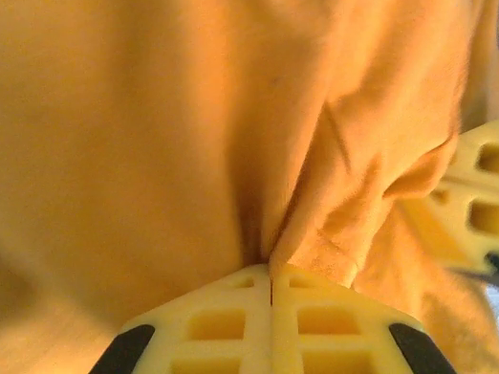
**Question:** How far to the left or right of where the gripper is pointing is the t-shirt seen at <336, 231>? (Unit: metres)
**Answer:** Right by 0.020 metres.

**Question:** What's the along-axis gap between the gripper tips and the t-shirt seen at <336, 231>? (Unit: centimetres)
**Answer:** 2.0 centimetres.

